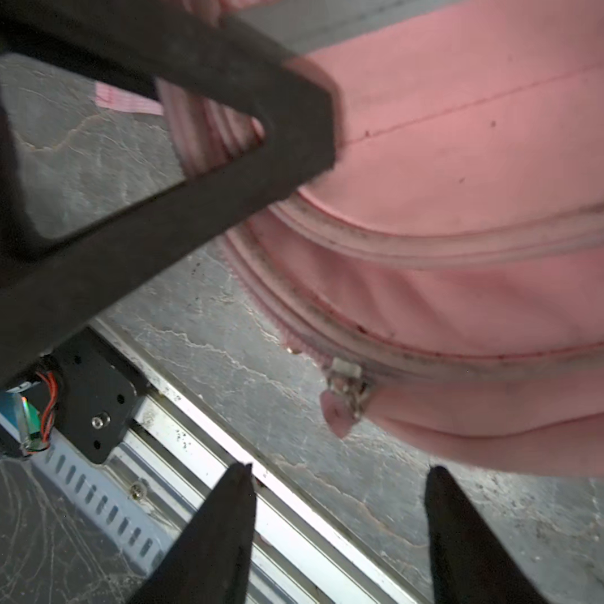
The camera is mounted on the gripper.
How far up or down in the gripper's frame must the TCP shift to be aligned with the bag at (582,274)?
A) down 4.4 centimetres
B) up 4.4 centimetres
B) up 4.4 centimetres
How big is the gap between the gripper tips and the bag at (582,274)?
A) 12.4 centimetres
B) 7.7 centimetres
B) 7.7 centimetres
